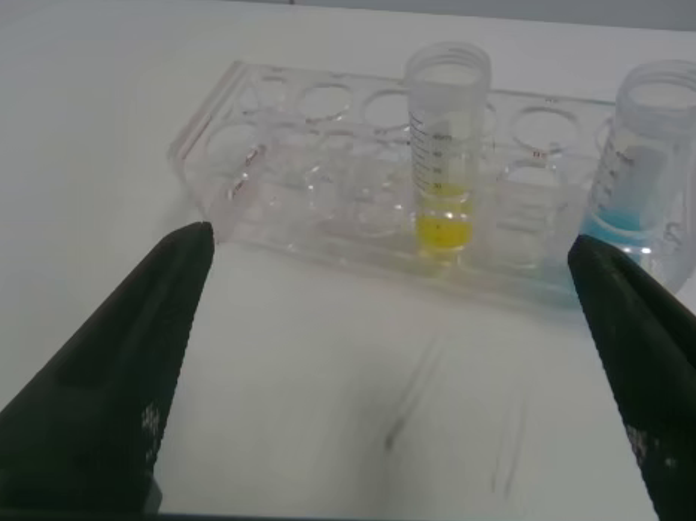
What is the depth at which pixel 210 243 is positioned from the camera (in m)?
0.116

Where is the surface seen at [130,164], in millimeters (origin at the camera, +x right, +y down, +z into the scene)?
(-159, -70, 354)

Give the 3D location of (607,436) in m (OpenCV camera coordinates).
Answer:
(0.116, 0.079, 0.213)

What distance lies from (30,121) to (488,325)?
39.7 cm

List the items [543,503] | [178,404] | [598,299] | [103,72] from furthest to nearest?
[103,72] > [178,404] > [543,503] > [598,299]

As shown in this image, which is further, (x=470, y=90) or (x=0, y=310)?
(x=0, y=310)

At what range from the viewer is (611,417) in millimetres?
217

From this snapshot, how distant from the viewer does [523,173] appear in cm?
22.8

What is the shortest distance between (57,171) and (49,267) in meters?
0.090

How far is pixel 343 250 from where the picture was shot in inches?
11.25

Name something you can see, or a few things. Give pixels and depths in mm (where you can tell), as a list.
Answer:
- blue-liquid tube [652,149]: 160 mm
- clear rack [279,157]

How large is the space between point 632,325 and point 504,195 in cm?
14.5

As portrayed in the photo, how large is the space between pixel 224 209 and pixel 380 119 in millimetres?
121

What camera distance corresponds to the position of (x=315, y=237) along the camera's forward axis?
29.2cm

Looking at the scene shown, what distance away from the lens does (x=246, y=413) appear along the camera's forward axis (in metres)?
0.241

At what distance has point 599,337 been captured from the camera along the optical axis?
0.341ft

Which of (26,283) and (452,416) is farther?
(26,283)

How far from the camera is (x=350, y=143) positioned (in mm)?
251
